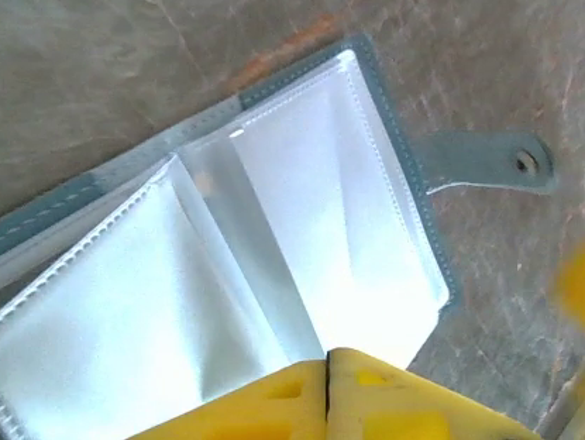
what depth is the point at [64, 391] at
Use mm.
about 111 millimetres
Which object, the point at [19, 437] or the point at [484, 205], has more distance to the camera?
the point at [484, 205]
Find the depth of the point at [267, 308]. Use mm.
about 143 millimetres
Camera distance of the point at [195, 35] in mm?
about 136 millimetres
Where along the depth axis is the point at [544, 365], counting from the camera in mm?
about 270 millimetres
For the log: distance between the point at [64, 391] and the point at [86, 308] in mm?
about 16 millimetres
